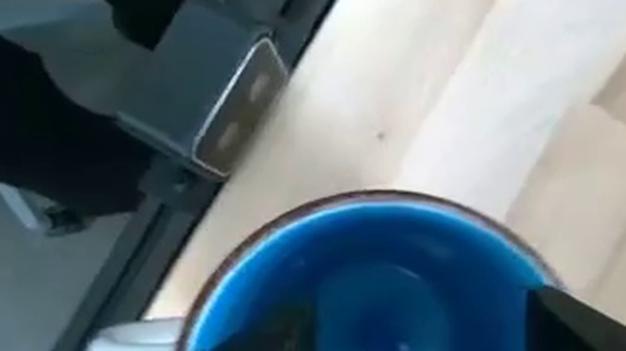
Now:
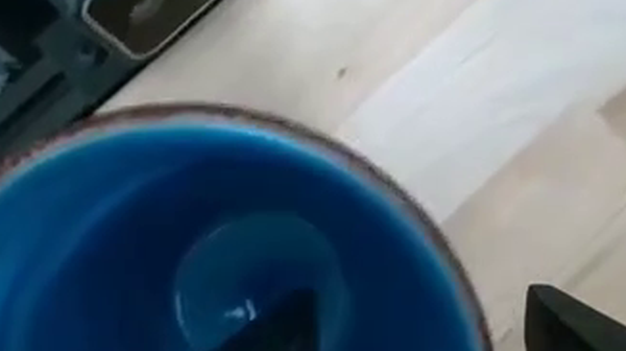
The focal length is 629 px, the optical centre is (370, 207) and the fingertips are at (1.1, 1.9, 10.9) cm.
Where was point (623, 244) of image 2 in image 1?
out of view
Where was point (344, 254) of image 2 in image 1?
[430, 280]
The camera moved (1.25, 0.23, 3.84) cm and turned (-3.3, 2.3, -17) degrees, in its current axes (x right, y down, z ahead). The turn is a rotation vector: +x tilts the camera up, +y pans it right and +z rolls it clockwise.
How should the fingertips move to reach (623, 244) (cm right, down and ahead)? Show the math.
Same point in image 1: out of view, so can't triangulate
Depth ≈ 19.6 cm
Right of the camera = (x - centre x) · depth / focal length = (623 - 370) · 19.6 / 629 = 7.9 cm
Down from the camera = (y - centre y) · depth / focal length = (244 - 207) · 19.6 / 629 = 1.2 cm
From the fingertips = (right, down, depth) - fingertips = (7.9, 1.2, 19.6) - (1.1, 1.9, 10.9) = (6.8, -0.7, 8.7) cm
Would closing now pinch that exact spot? no
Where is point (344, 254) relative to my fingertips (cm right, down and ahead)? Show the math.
Same point in image 1: (430, 280)
Lens distortion: small
Without the rotation = (430, 280) rotated by (3.3, -2.3, 17) degrees = (386, 254)
Parallax in x = 386 - 344 = 42 px
Pixels from centre = 386 - 370 = 16 px
Depth = (focal length · move right - pixels from centre · move ahead) / parallax = (629 · 1.25 - 16 · 3.84) / 42 = (786.25 - 61.44) / 42 = 724.81 / 42 = 17.3 cm
Right of the camera = (x - centre x) · depth / focal length = (344 - 370) · 17.3 / 629 = -0.7 cm
Down from the camera = (y - centre y) · depth / focal length = (254 - 207) · 17.3 / 629 = 1.3 cm
From the fingertips = (right, down, depth) - fingertips = (-0.7, 1.3, 17.3) - (1.1, 1.9, 10.9) = (-1.8, -0.6, 6.4) cm
Would closing now pinch that exact spot? no
